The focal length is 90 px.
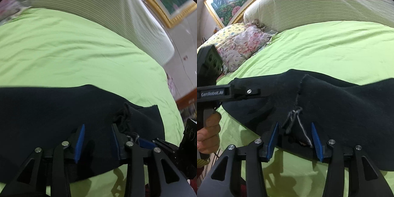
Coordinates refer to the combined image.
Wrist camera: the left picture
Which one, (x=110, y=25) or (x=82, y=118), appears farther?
(x=110, y=25)

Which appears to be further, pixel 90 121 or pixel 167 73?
pixel 167 73

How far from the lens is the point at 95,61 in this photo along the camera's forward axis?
0.247 m

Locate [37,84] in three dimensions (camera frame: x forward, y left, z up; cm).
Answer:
(14.0, 10.4, 2.5)

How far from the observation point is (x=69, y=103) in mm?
151

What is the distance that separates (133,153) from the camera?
6.0cm

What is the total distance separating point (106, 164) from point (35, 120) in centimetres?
13.0

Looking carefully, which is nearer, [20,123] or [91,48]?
[20,123]

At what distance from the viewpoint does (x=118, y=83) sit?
25.8cm

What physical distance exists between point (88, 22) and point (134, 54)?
0.278 m

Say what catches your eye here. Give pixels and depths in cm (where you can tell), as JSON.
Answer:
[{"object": "green bedsheet", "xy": [69, 53], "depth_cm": 20.9}, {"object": "ribbed white headboard", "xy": [144, 30], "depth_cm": 50.4}, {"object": "bunched waistband", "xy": [123, 118]}]

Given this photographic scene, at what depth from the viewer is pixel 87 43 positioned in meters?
0.266

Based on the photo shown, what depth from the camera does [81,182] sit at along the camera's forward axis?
0.103 meters

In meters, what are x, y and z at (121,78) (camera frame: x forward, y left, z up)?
(0.275, -0.067, 0.059)

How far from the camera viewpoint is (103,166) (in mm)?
125

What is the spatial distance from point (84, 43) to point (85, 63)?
90 millimetres

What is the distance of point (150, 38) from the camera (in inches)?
22.80

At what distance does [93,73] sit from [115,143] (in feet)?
0.582
